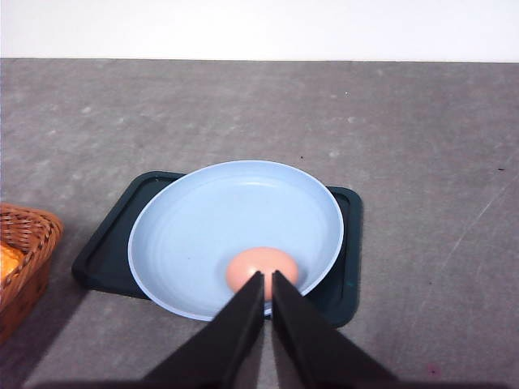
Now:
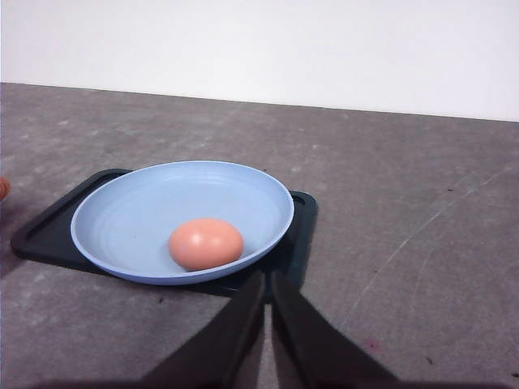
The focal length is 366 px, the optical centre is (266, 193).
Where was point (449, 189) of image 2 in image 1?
[500, 168]
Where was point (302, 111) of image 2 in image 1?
[331, 69]
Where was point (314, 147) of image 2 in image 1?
[350, 120]
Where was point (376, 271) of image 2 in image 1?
[431, 282]
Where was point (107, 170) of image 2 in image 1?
[146, 174]
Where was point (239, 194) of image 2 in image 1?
[282, 196]
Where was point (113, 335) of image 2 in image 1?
hidden
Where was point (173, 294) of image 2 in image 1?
hidden
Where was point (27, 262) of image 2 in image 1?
[93, 292]
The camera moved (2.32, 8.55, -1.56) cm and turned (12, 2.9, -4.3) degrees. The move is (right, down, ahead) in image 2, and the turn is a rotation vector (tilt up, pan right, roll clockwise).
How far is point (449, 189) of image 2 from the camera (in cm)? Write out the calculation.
In image 1: (500, 168)
Lens distortion: small
With the camera's turn undone = (500, 168) rotated by (-12, -2.9, 4.3) degrees = (476, 261)
Disparity in y = 261 - 189 = 72 px
Pixels from centre = 261 - 193 = 68 px
Depth = (focal length × move down - pixels from centre × move ahead) / disparity = (366 × 8.55 - 68 × (-1.56)) / 72 = (3129.3 - (-106.08)) / 72 = 3235.38 / 72 = 44.9 cm
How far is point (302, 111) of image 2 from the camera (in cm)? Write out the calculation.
In image 1: (331, 69)
Lens distortion: small
With the camera's turn undone = (331, 69) rotated by (-12, -2.9, 4.3) degrees = (315, 155)
Disparity in y = 155 - 111 = 44 px
Pixels from centre = 155 - 193 = -38 px
Depth = (focal length × move down - pixels from centre × move ahead) / disparity = (366 × 8.55 - (-38) × (-1.56)) / 44 = (3129.3 - 59.28) / 44 = 3070.02 / 44 = 69.8 cm
